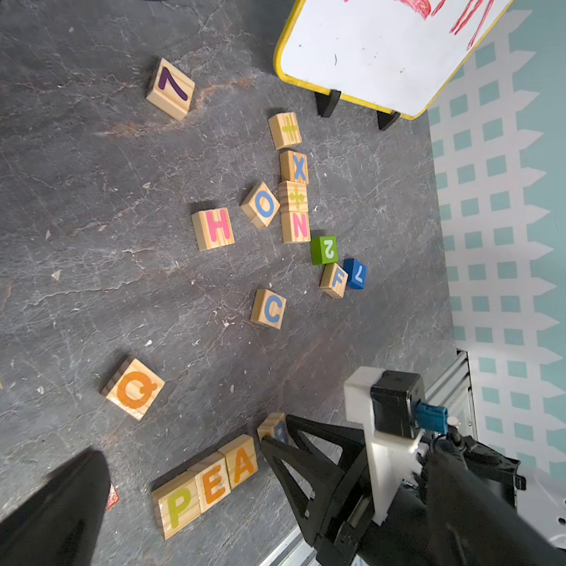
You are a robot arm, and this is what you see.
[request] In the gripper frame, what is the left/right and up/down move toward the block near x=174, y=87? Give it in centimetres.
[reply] 7.1 centimetres left / 10.2 centimetres up
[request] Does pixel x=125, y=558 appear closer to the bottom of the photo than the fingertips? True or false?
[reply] true
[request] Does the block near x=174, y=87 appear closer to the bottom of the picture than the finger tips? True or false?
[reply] false
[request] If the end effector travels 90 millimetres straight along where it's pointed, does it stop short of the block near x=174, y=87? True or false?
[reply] true
